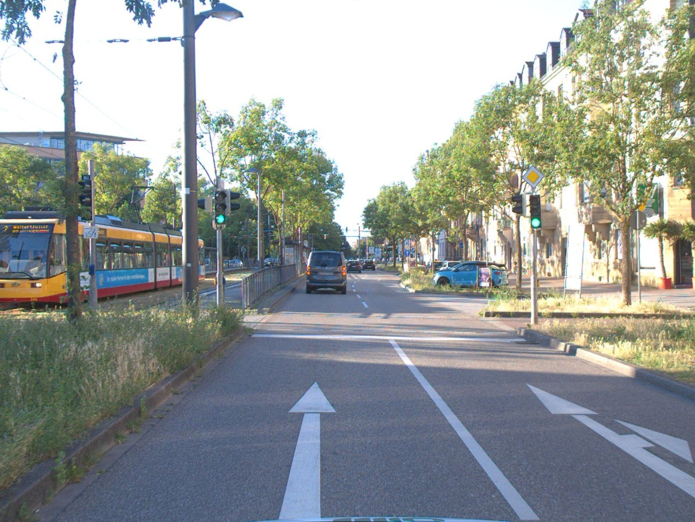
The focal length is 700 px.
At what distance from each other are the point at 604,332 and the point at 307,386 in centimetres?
763

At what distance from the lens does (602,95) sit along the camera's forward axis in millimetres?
20187

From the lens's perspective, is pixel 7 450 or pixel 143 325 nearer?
pixel 7 450

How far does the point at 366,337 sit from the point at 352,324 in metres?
3.01

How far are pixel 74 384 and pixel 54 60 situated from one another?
418 centimetres

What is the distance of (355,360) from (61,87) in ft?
18.3

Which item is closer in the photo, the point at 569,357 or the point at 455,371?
the point at 455,371

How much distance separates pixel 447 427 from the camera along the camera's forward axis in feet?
21.8

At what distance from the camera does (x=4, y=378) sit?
654 centimetres

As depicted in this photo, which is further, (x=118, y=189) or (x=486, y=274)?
(x=118, y=189)

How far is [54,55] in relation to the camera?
882 centimetres

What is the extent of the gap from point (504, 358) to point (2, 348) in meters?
7.41

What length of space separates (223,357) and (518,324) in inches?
354

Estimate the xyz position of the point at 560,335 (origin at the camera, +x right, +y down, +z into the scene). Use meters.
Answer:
(4.17, 1.38, 13.69)

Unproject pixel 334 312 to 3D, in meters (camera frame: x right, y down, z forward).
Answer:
(-0.38, 1.44, 20.43)

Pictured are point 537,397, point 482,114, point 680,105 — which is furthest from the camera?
point 482,114

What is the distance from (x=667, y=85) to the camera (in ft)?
62.1

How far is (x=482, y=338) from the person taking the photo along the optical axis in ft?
47.6

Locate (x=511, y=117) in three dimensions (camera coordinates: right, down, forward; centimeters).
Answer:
(740, -617, 3166)

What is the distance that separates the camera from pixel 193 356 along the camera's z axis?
364 inches

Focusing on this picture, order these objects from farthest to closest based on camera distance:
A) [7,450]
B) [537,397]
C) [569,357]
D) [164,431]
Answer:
[569,357]
[537,397]
[164,431]
[7,450]

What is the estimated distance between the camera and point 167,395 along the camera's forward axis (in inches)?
297

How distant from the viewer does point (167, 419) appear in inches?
267
